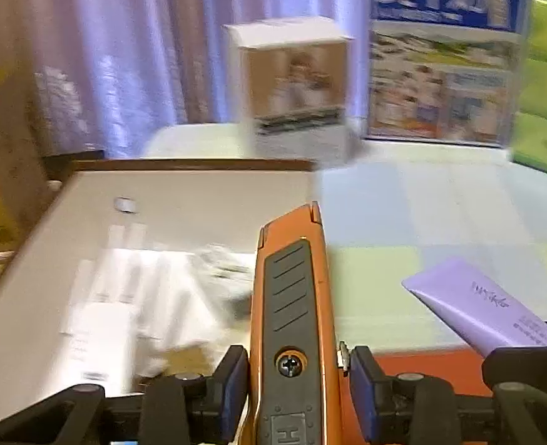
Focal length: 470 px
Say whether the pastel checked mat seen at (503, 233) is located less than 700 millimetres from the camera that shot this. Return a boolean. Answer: True
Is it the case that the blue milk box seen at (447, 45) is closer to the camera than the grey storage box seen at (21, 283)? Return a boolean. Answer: False
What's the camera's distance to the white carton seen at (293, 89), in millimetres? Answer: Roughly 545 millimetres.
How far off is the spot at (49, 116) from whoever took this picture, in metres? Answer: About 1.625 metres from the camera.
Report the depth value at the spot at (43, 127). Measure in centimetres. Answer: Estimated at 164.9 centimetres.
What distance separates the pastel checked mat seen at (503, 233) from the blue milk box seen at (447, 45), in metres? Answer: ~0.267 metres
